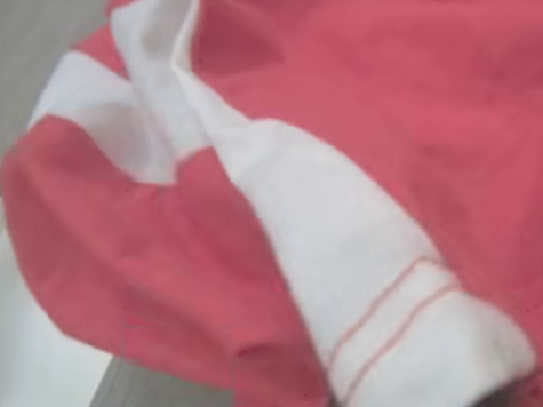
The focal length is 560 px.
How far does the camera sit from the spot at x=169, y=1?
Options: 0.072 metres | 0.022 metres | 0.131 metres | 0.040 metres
0.131 metres
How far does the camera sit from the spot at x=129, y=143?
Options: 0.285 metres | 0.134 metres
0.134 metres
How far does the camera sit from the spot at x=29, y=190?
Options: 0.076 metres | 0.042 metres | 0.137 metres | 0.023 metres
0.137 metres
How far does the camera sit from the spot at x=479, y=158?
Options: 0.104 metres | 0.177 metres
0.104 metres
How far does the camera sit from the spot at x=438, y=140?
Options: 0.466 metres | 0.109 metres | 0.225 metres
0.109 metres
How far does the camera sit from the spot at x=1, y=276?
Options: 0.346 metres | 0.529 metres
0.529 metres
